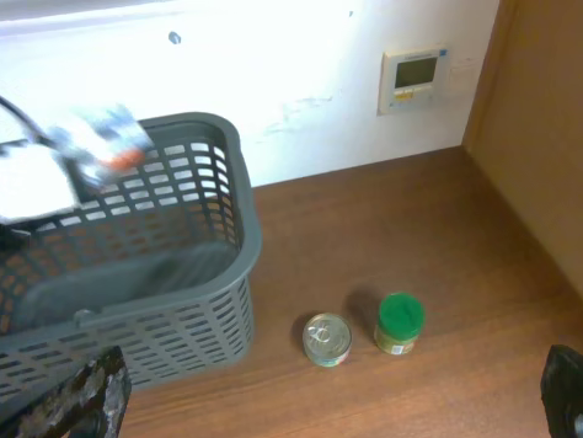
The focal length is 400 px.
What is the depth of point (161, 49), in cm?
59.8
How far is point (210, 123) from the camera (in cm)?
53.9
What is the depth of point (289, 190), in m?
0.85
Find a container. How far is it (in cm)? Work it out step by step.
Pixel: (400, 315)
Endpoints: (394, 353), (405, 293)
Size in the image = sqrt((405 - 394)**2 + (353 - 293)**2) = 61 px
True size ~ 9.5 cm
Distance = focal length * true size / size in the image = 400 * 9.5 / 61 = 62.3 cm
